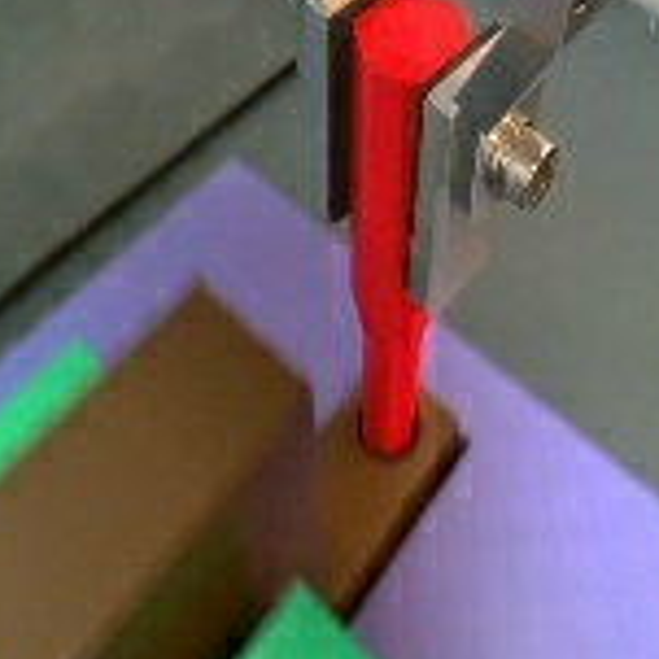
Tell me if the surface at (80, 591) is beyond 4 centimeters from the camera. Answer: yep
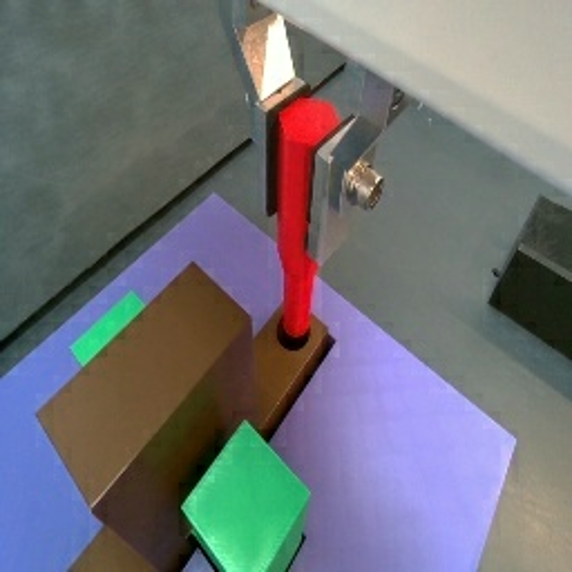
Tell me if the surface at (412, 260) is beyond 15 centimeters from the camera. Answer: yep
